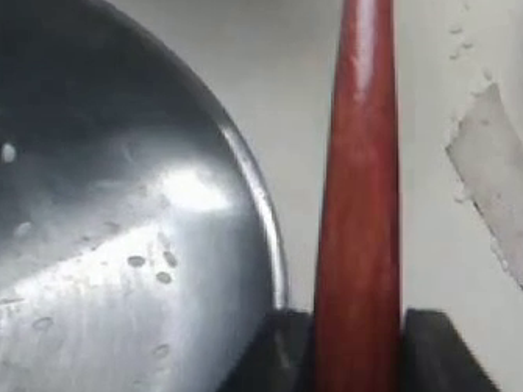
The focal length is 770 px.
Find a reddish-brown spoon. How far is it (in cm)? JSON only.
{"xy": [356, 310], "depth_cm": 11.0}
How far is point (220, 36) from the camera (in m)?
0.23
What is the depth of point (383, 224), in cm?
11.4
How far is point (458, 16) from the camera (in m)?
0.26
